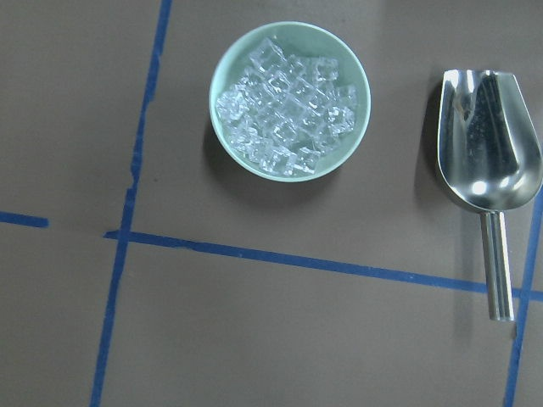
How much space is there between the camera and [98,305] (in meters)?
0.37

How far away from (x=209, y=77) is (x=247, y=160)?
103 mm

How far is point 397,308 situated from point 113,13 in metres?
0.40

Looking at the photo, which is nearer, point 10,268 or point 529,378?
point 10,268

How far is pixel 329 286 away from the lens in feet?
1.26

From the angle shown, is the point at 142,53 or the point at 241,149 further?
the point at 142,53

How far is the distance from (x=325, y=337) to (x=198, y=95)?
0.27 metres

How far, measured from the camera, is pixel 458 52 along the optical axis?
1.293 feet

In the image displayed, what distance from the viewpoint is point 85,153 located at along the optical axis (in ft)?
1.23

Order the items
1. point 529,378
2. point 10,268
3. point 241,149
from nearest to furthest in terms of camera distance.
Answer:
point 241,149 → point 10,268 → point 529,378

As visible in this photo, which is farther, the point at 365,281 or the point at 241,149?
the point at 365,281

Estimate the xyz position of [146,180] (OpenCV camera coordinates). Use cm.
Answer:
(-12.1, -2.1, 37.8)

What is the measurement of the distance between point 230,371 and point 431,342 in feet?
0.66

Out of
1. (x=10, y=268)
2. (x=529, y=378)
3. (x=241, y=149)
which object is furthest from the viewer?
(x=529, y=378)

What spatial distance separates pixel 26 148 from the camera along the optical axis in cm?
37.2

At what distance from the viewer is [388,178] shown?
39.0cm

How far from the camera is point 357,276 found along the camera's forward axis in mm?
387

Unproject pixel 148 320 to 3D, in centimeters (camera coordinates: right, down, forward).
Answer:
(-11.9, 11.3, 37.7)

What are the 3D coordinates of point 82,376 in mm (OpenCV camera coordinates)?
(-181, 167, 373)

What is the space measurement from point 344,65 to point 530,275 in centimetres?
28.3

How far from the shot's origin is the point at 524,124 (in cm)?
36.3

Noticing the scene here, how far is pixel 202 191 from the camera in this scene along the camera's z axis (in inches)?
14.97

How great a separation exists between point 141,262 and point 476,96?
1.180 ft
